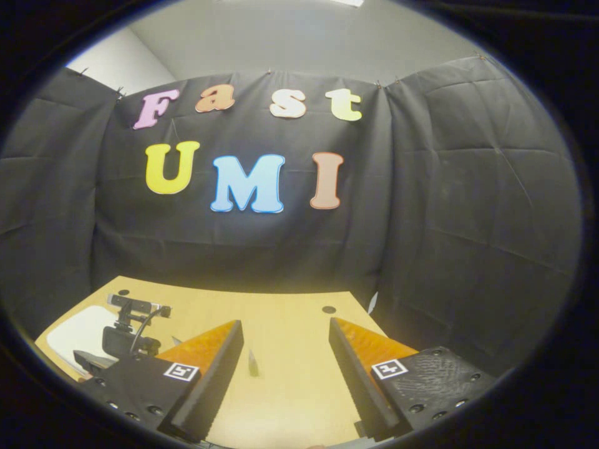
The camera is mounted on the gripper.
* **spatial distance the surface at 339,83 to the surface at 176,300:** 157 cm
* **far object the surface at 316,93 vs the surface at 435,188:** the surface at 316,93
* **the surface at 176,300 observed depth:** 61 cm
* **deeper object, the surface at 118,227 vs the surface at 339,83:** the surface at 339,83
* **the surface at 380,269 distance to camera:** 96 cm
